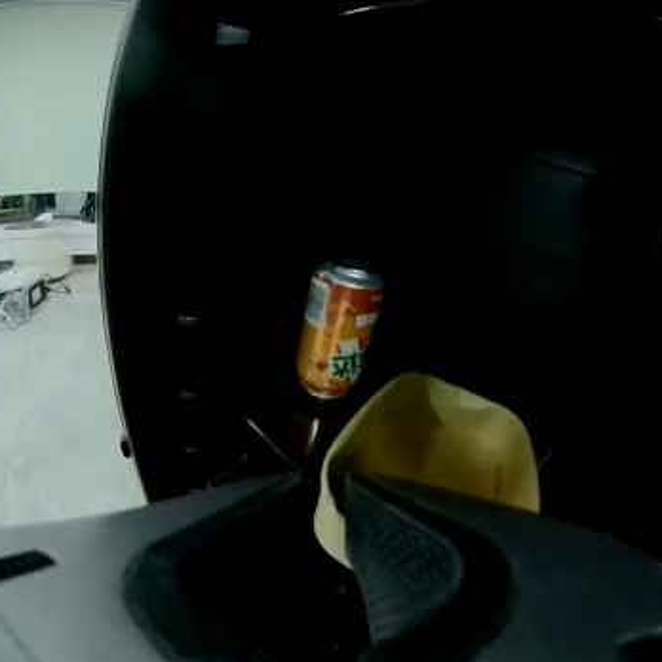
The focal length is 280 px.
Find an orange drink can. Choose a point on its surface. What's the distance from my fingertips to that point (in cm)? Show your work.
Where the fingertips would meet: pixel (296, 462), depth: about 10.7 cm
Orange drink can: pixel (341, 333), depth: about 22.2 cm
Ahead = object depth - fingertip depth = 22.2 - 10.7 = 11.5 cm
Right of the fingertips: about 2.8 cm
Down from the fingertips: about -4.9 cm
Total distance = sqrt(ahead^2 + right^2 + down^2) = sqrt(11.5^2 + 2.8^2 + (-4.9)^2) = 12.8 cm
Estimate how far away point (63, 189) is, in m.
1.867
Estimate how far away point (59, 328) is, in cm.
121.4
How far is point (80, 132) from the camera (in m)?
1.732
